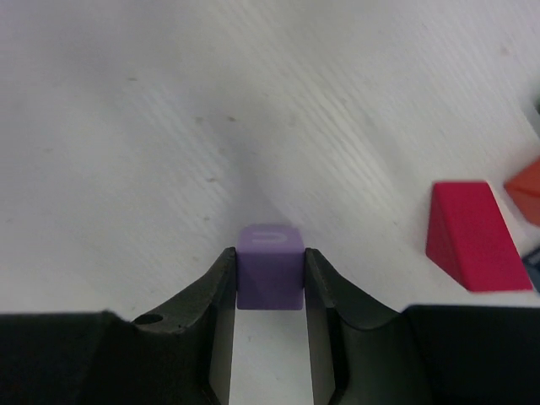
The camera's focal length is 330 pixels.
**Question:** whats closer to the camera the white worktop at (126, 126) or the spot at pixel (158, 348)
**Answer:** The spot at pixel (158, 348).

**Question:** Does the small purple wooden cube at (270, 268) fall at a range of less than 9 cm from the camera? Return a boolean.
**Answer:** False

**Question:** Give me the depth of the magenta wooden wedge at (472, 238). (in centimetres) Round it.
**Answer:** 15 cm.

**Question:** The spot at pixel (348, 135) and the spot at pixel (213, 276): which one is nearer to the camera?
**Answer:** The spot at pixel (213, 276).

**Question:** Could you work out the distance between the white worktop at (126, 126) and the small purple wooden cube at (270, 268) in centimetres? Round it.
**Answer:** 10 cm.

